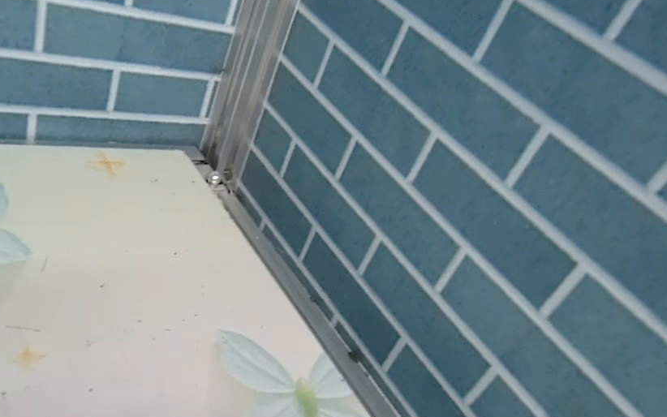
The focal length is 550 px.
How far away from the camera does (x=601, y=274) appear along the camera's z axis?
31.5 centimetres

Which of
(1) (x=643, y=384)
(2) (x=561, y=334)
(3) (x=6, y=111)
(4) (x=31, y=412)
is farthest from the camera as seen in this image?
(3) (x=6, y=111)

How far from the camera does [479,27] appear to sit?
1.214 ft

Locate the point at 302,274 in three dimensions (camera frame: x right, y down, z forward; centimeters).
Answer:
(-2.9, 5.8, 49.3)

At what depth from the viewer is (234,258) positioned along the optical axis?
1.318 feet

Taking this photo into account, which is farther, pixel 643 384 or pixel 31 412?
pixel 643 384

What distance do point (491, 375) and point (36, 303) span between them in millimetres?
284

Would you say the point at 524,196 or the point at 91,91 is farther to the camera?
the point at 91,91

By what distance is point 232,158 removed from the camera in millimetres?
543

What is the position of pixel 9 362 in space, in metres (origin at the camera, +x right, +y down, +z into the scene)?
(-0.166, 0.073, 0.253)

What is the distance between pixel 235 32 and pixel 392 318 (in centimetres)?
26.8

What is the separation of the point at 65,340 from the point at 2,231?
9.1cm

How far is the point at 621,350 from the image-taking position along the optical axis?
0.306 meters

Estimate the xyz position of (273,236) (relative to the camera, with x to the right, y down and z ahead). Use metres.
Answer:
(-0.058, 0.028, 0.525)

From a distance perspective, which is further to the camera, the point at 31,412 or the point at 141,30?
the point at 141,30

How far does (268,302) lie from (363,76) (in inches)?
6.83

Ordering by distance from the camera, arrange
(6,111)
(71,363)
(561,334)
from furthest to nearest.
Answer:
(6,111) > (561,334) > (71,363)

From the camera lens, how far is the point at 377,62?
1.403ft

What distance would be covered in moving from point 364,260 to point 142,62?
0.785ft

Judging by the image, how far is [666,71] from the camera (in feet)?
0.978

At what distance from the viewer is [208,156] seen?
0.544 meters

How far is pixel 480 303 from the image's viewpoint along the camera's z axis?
365mm

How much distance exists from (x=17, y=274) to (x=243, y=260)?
0.518ft
